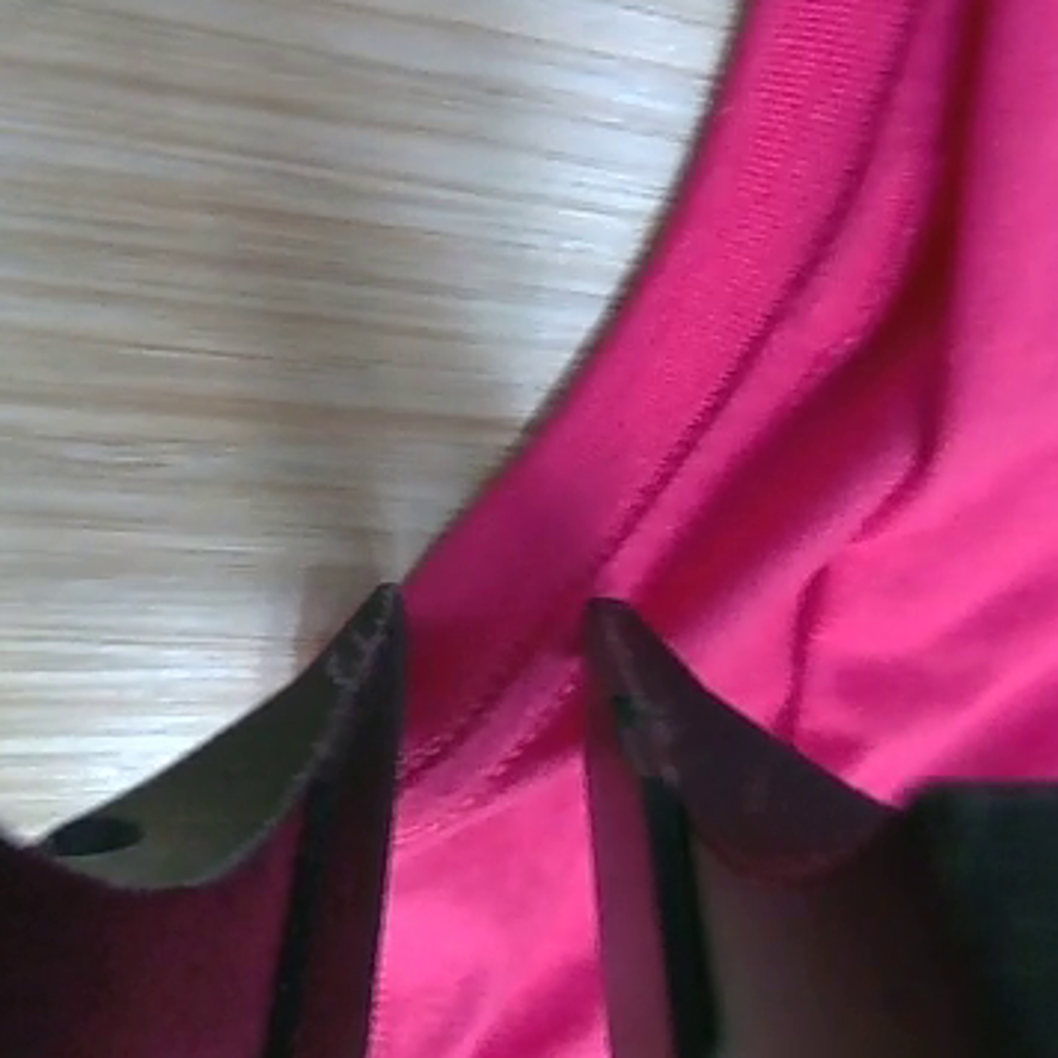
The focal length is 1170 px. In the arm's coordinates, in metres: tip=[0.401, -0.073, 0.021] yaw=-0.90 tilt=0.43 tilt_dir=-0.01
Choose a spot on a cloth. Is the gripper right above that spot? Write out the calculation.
Cloth: at (1014, 429)
Going straight down, the gripper lands at: (490, 596)
Error right in the picture ≈ 0.065 m
Error up in the picture ≈ 0.022 m
Picture right, in the arm's axes = (cos(yaw), sin(yaw)) = (cos(-0.90), sin(-0.90)) = (0.622, -0.783)
Picture up, in the arm's axes = (-sin(yaw), cos(yaw)) = (0.783, 0.622)
Move = error right * picture right + error up * picture up = 0.065 * (0.622, -0.783) + 0.022 * (0.783, 0.622) = (0.058, -0.037) m
Goal = tip + move = (0.401, -0.073) + (0.058, -0.037) = (0.459, -0.110) m
Distance to move = sqrt(0.058^2 + (-0.037)^2) = 0.069 m
Lined up (within 0.02 m)? 0.069 >= 0.02, so no
